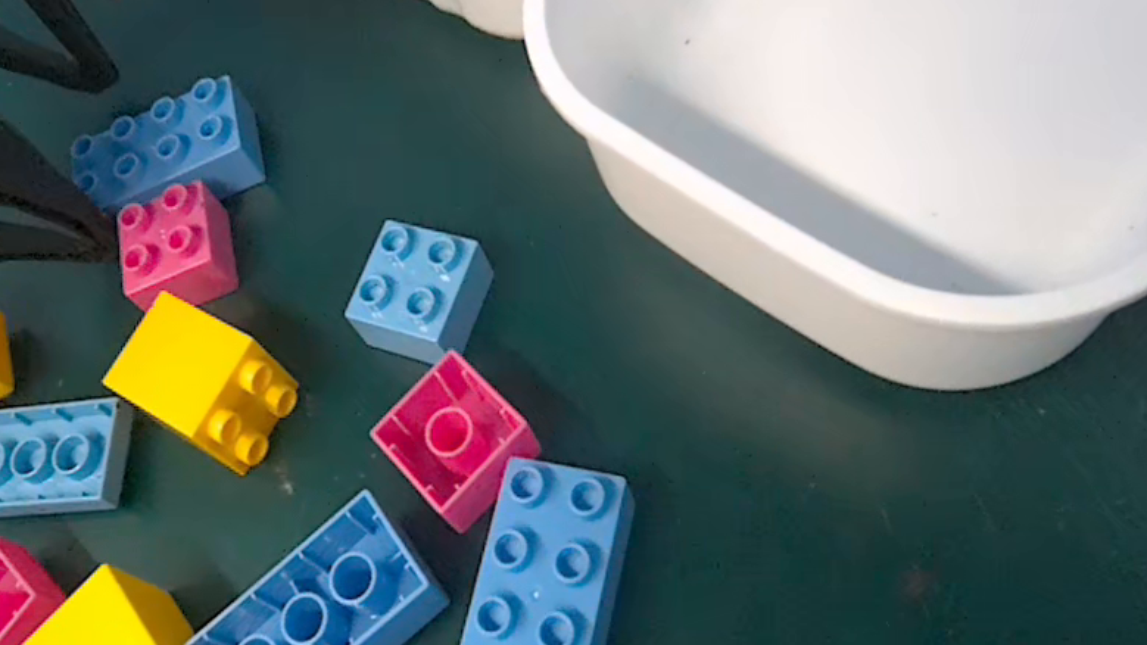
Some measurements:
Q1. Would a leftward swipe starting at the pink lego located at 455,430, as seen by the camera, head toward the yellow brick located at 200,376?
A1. yes

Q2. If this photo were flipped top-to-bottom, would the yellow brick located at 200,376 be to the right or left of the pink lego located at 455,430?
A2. left

